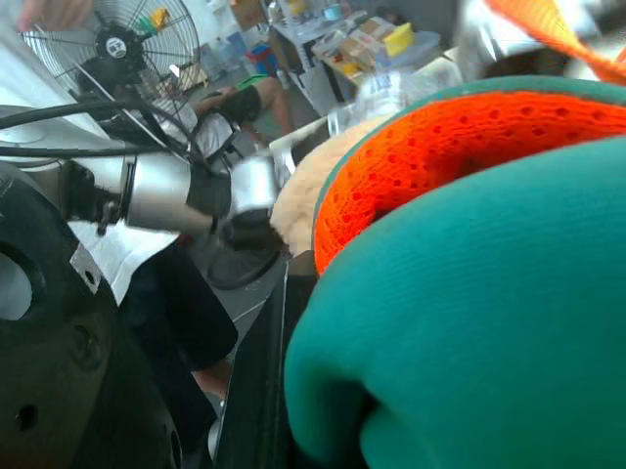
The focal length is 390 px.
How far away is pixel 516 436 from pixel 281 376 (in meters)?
0.04

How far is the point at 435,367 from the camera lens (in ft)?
0.17

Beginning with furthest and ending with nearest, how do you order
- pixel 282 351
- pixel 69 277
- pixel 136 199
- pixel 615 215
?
1. pixel 136 199
2. pixel 69 277
3. pixel 282 351
4. pixel 615 215

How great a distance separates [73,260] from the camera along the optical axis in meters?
0.20

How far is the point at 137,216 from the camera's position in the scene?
11.93 inches

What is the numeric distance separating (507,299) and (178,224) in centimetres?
30.0

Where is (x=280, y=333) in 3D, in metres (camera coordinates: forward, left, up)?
(0.068, 0.005, -0.018)

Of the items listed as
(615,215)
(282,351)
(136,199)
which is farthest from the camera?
(136,199)

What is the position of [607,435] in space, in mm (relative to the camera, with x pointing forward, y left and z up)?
(50, -39, -26)

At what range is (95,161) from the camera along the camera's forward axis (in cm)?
27.7

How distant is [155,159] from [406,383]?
29.7 centimetres

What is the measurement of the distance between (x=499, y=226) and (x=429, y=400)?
0.083 feet

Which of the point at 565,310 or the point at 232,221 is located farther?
the point at 232,221

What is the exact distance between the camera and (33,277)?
0.17 meters

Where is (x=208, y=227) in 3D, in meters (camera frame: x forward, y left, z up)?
(0.330, 0.084, 0.006)

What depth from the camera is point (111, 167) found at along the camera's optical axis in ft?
0.93

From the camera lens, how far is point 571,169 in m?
0.05

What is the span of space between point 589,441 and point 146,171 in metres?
0.30

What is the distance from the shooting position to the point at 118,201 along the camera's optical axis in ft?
0.96

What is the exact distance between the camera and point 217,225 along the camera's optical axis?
33.1cm

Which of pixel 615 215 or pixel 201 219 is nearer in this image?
pixel 615 215

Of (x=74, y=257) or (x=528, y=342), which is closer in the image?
(x=528, y=342)
